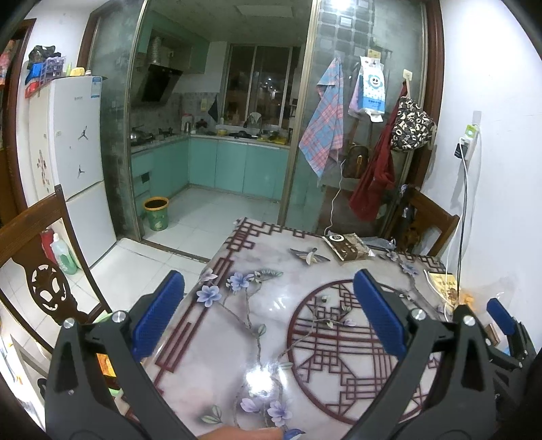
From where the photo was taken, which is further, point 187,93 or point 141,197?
point 187,93

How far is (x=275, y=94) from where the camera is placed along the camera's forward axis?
2707mm

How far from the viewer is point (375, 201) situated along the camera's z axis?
107.5cm

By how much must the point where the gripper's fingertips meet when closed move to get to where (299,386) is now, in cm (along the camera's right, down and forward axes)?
(5.4, 28.0, 14.5)

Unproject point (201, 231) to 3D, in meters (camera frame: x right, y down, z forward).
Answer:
(-0.666, 0.181, 1.954)

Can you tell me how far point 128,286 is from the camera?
1176 mm

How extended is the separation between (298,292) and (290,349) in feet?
0.540

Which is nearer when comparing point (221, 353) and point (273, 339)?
point (221, 353)

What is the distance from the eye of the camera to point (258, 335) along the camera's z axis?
0.374m

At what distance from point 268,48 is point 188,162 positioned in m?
2.101

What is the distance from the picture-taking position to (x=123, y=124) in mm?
1165

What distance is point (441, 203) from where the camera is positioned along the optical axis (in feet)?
2.482

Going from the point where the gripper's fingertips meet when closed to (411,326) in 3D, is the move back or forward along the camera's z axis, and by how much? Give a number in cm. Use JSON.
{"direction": "back", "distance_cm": 6.8}

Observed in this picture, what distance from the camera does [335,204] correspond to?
117.6cm

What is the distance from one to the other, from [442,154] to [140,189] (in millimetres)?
2425

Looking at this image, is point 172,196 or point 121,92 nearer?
point 121,92

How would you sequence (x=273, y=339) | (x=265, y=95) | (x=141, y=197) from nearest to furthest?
1. (x=273, y=339)
2. (x=141, y=197)
3. (x=265, y=95)

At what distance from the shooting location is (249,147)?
251.3 centimetres

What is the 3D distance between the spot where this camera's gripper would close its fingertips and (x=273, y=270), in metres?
0.451

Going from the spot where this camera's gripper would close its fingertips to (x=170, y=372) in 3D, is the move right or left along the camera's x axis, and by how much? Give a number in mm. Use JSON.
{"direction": "left", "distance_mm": 178}

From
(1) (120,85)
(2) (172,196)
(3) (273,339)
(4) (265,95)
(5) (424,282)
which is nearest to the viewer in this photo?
(3) (273,339)

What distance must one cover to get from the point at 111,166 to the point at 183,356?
1.695m

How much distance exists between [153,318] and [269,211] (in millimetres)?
2425

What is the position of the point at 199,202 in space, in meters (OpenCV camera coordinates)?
(-0.869, -0.117, 2.475)

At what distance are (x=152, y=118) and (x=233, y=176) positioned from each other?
142.1 cm

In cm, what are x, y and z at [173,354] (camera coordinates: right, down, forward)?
(-18.0, 26.8, 29.4)

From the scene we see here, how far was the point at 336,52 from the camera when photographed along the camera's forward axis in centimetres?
81.4
